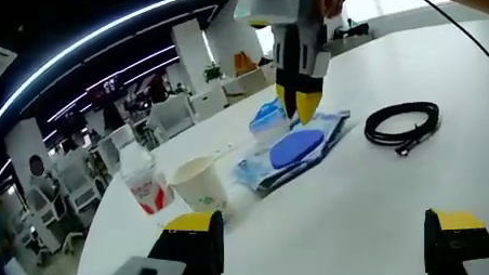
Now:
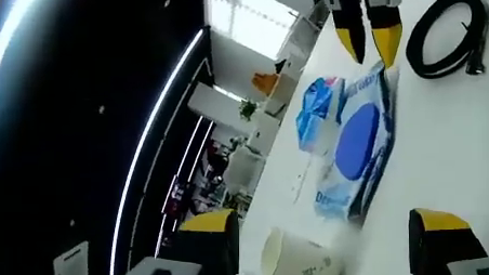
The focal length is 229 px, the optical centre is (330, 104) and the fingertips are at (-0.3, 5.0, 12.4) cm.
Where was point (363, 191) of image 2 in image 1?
[279, 177]
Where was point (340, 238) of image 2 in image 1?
[240, 197]
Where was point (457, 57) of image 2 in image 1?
[396, 139]
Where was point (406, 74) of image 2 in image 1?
[358, 129]
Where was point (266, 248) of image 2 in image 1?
[185, 166]
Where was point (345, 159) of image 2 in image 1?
[278, 153]
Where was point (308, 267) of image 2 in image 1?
[210, 197]
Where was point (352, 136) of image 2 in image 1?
[292, 143]
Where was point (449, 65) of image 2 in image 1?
[388, 140]
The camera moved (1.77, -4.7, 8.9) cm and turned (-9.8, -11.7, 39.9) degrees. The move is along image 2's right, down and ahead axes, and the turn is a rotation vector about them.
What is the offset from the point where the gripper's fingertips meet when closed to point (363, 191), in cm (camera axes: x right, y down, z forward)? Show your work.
Match in image 1: (279, 177)
Lens distortion: small
Without the rotation = (279, 177) rotated by (9.8, 11.7, -39.9) degrees = (367, 138)
Shift in y = 138 - 191 = -53 px
Pixels from centre = 138 - 104 = 34 px
Depth = (focal length * move down - pixels from centre * move ahead) / shift = (229 * (-4.7) - 34 * 8.9) / (-53) = (-1076.3 - 302.6) / (-53) = -1378.9 / (-53) = 26.0 cm
Right of the camera: about 4.0 cm
Down from the camera: about 10.6 cm
Offset = (right, down, depth) - fingertips = (4.0, 10.6, 26.0) - (-0.3, 5.0, 12.4) = (4.3, 5.6, 13.6) cm
Would the fingertips close on that exact spot? no
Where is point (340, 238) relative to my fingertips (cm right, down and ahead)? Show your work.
Match in image 1: (240, 197)
Lens distortion: large, but it mostly cancels out here
Without the rotation = (240, 197) rotated by (9.8, 11.7, -39.9) degrees = (351, 172)
Shift in y = 172 - 238 = -66 px
Pixels from centre = 172 - 104 = 68 px
Depth = (focal length * move down - pixels from centre * move ahead) / shift = (229 * (-4.7) - 68 * 8.9) / (-66) = (-1076.3 - 605.2) / (-66) = -1681.5 / (-66) = 25.5 cm
Right of the camera: about 1.3 cm
Down from the camera: about 17.1 cm
Offset = (right, down, depth) - fingertips = (1.3, 17.1, 25.5) - (-0.3, 5.0, 12.4) = (1.6, 12.1, 13.1) cm
Would the fingertips close on that exact spot? no
